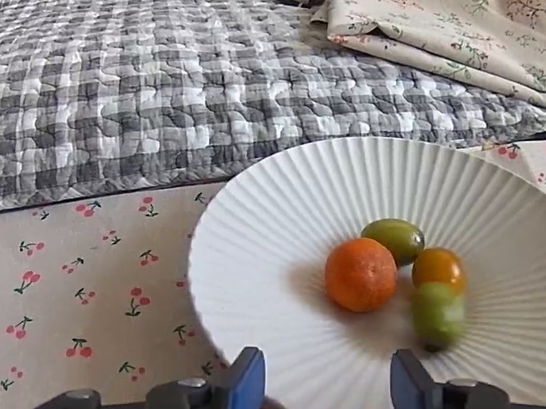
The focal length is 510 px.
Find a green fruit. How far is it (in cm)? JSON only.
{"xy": [401, 238], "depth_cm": 27.2}
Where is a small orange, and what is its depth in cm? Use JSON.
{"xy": [362, 271], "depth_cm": 24.8}
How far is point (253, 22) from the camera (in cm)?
45.3
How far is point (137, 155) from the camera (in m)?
0.33
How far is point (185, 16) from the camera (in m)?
0.46
